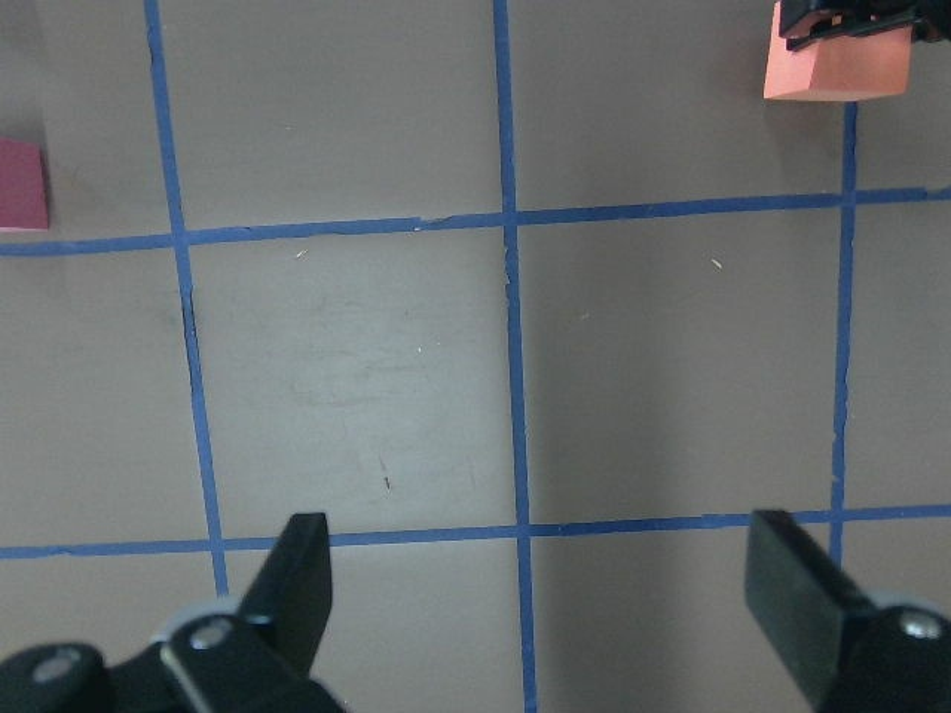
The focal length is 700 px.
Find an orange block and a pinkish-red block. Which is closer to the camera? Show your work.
Orange block: pixel (843, 67), depth ≈ 41.4 cm
Pinkish-red block: pixel (21, 167), depth ≈ 47.4 cm
Compare the depths: 41.4 < 47.4
Closer: orange block
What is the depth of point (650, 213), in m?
0.49
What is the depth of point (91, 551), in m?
0.54
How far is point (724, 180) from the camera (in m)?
0.49
